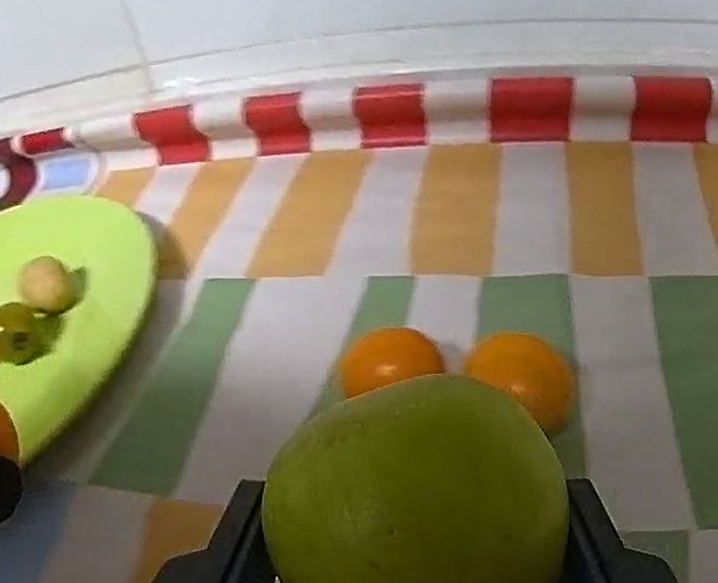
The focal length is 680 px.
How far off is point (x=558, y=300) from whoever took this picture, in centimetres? About 26.0 centimetres from the camera.
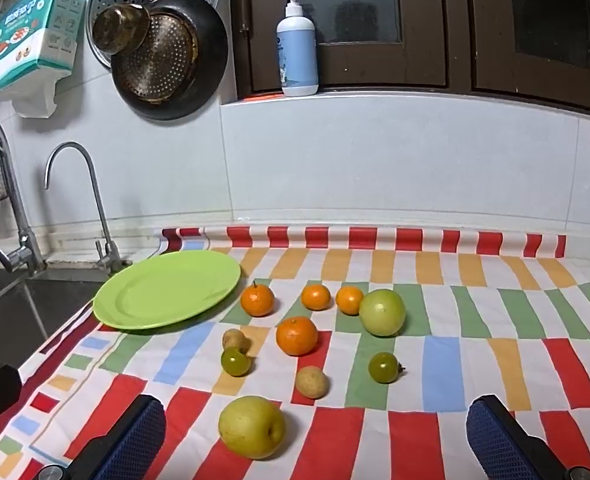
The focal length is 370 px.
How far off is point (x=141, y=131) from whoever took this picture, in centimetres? About 62.1 centimetres from the camera.
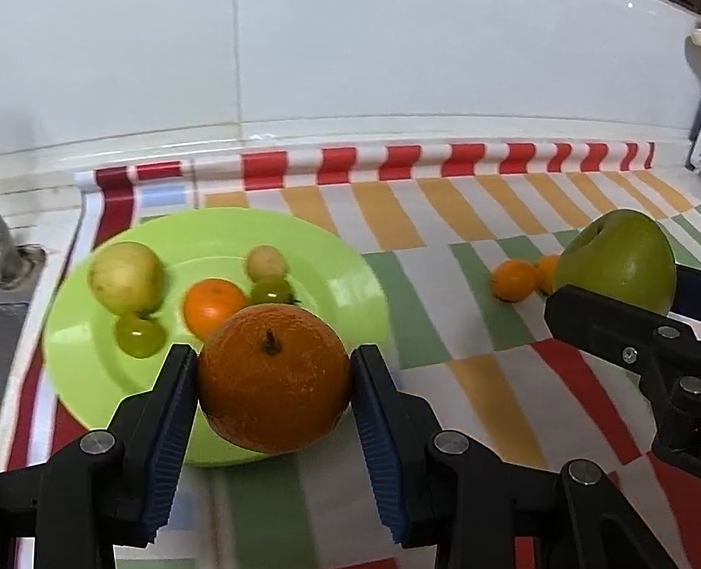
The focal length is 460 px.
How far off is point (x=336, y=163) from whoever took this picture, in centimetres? About 42.2 centimetres from the camera.
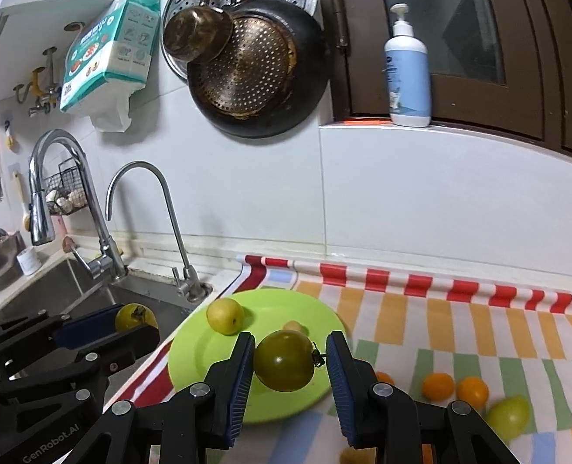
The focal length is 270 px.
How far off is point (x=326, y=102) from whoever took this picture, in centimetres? About 37.3 centimetres from the camera.
